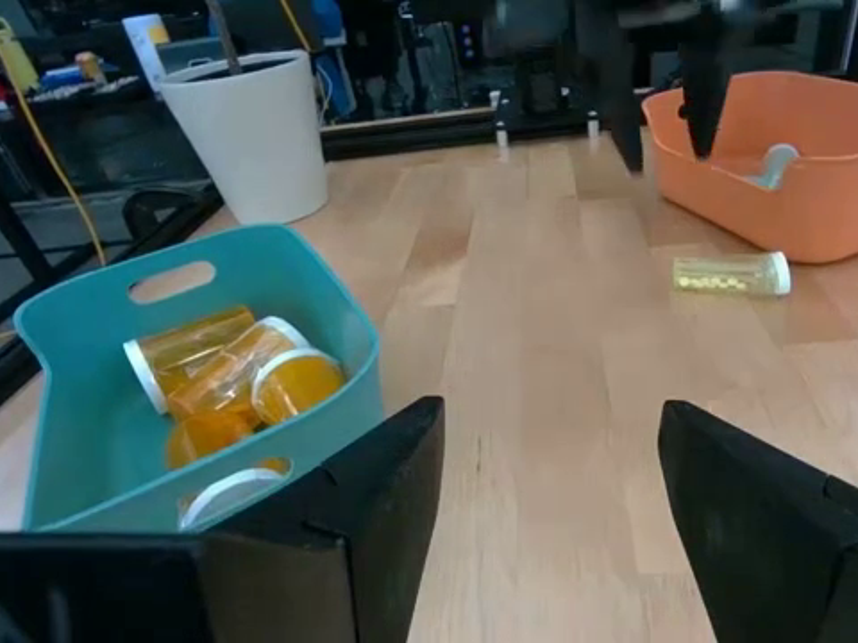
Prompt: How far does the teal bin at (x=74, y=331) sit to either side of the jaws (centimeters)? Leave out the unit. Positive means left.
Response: 25.2

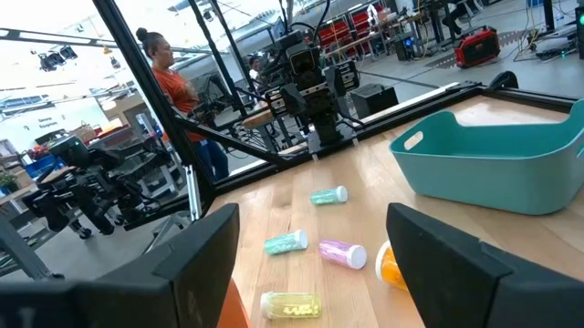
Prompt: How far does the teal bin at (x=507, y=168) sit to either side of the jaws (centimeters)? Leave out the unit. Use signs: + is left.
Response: -20.8

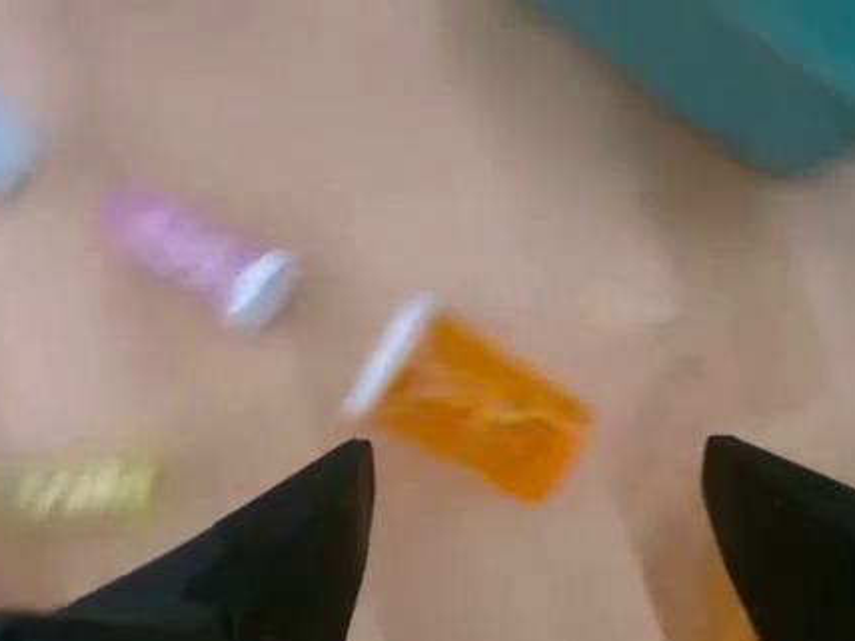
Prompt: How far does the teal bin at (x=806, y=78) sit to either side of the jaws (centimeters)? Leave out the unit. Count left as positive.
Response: -8.1

